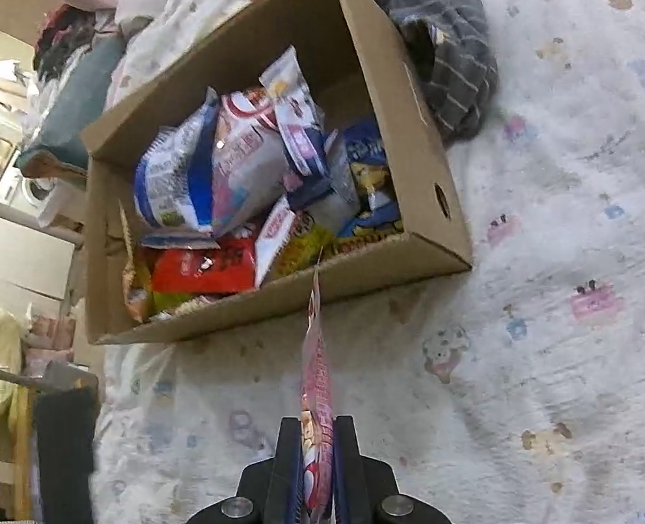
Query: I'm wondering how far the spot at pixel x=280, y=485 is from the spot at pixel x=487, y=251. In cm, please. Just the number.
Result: 17.3
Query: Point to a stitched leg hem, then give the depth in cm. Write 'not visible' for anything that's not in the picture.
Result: not visible
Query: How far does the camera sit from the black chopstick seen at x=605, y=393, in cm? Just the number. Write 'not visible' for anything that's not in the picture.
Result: not visible
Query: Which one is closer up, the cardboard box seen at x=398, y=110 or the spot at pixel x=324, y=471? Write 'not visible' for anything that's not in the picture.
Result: spot at pixel x=324, y=471
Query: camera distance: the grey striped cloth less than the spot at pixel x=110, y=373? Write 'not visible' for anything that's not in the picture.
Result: Yes
